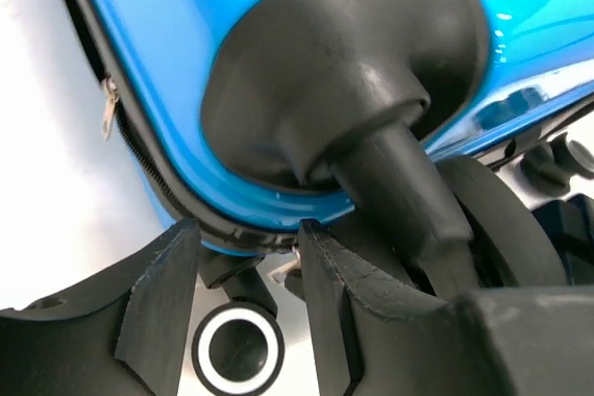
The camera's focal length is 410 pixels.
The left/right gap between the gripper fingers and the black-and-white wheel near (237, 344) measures 0.012 m to the left.
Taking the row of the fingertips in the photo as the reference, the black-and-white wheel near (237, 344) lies below it.
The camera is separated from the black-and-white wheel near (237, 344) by 0.261 m.
